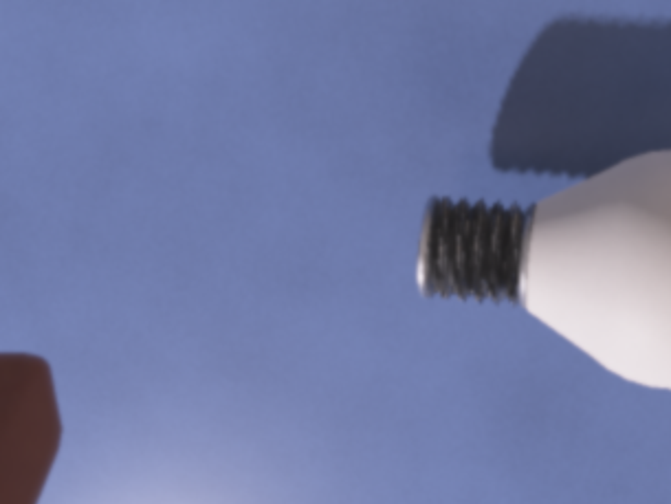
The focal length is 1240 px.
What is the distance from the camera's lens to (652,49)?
194 millimetres

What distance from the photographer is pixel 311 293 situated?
222 mm

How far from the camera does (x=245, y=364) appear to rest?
230mm

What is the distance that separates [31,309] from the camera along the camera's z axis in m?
0.238

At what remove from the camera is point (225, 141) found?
0.217 meters

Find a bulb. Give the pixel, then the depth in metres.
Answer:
(630, 265), 0.171 metres

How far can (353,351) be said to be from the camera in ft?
0.733

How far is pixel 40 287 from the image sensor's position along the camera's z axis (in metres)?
0.236
